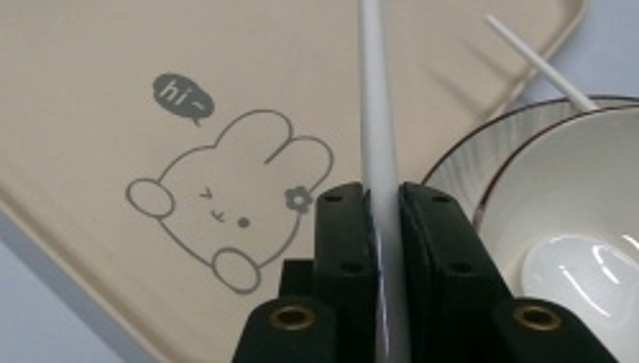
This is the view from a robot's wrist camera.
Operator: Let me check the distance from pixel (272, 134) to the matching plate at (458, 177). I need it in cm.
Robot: 8.1 centimetres
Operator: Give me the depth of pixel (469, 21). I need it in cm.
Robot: 27.3 centimetres
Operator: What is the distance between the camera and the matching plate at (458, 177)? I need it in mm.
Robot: 207 millimetres
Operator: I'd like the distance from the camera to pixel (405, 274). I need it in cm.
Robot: 9.5 centimetres
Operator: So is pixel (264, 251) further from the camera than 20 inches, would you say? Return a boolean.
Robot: false
